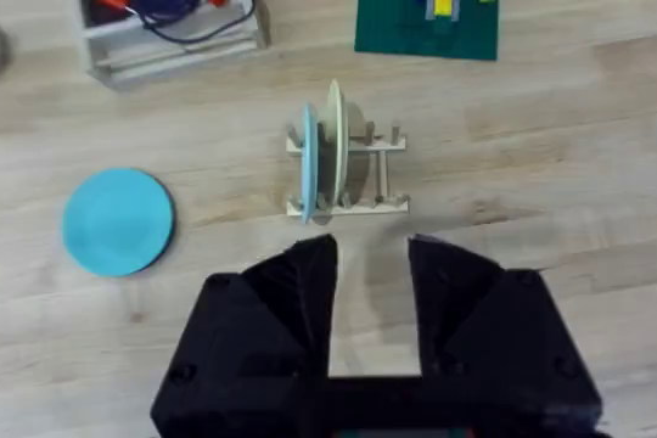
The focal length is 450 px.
The paler light-blue plate seen at (x=118, y=212) has a width of 4.6 inches.
The paler light-blue plate seen at (x=118, y=212) has a depth from the camera of 18.6 inches.
